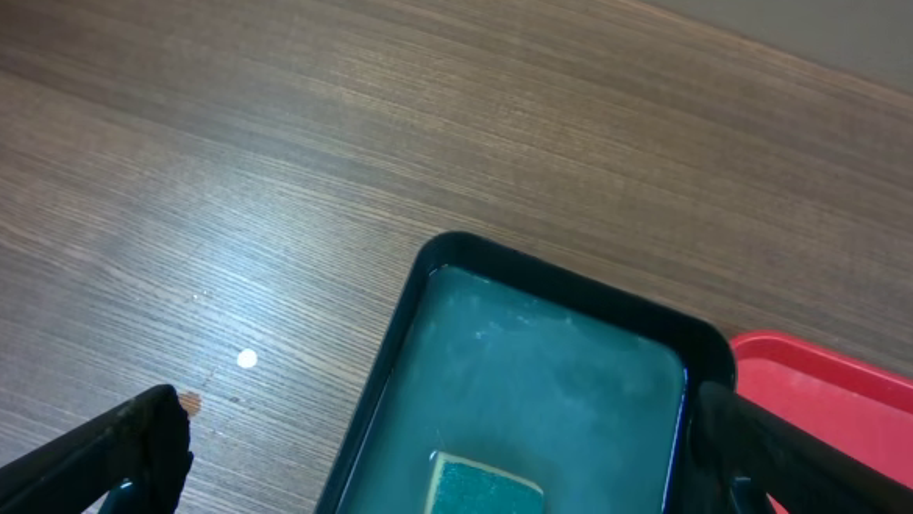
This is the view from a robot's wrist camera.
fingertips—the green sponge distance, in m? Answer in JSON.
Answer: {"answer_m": 0.182}
